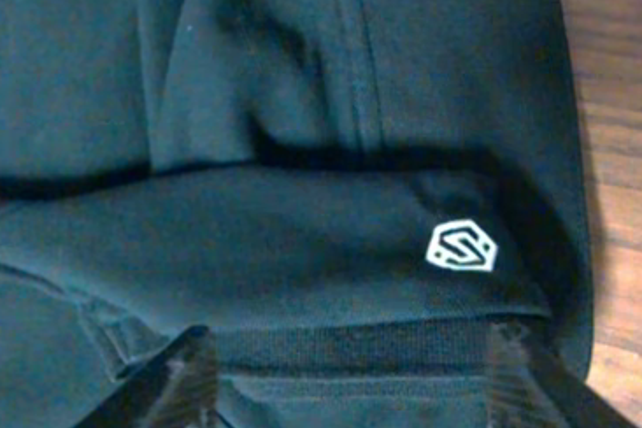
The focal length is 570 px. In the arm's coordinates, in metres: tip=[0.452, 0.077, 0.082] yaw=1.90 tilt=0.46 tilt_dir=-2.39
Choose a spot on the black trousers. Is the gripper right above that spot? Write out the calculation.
Black trousers: at (183, 69)
Going straight down, the gripper lands at: (395, 284)
Offset right in the picture ≈ -0.072 m
Offset up in the picture ≈ 0.065 m
Picture right, in the arm's axes = (cos(yaw), sin(yaw)) = (cos(1.90), sin(1.90)) = (-0.323, 0.946)
Picture up, in the arm's axes = (-sin(yaw), cos(yaw)) = (-0.946, -0.323)
Move = offset right × picture right + offset up × picture up = -0.072 × (-0.323, 0.946) + 0.065 × (-0.946, -0.323) = (-0.038, -0.089) m
Goal = tip + move = (0.452, 0.077) + (-0.038, -0.089) = (0.414, -0.012) m
Length of the move = √((-0.038)² + (-0.089)²) = 0.097 m
Lined up (within 0.02 m)? 0.097 ≥ 0.02, so no
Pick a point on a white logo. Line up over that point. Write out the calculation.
White logo: at (463, 249)
Going straight down, the gripper lands at: (395, 284)
Offset right in the picture ≈ 0.019 m
Offset up in the picture ≈ 0.009 m
Picture right, in the arm's axes = (cos(yaw), sin(yaw)) = (cos(1.90), sin(1.90)) = (-0.323, 0.946)
Picture up, in the arm's axes = (-sin(yaw), cos(yaw)) = (-0.946, -0.323)
Move = offset right × picture right + offset up × picture up = 0.019 × (-0.323, 0.946) + 0.009 × (-0.946, -0.323) = (-0.015, 0.015) m
Goal = tip + move = (0.452, 0.077) + (-0.015, 0.015) = (0.437, 0.092) m
Length of the move = √((-0.015)² + 0.015²) = 0.021 m
Lined up before moving (within 0.02 m)? 0.021 ≥ 0.02, so no
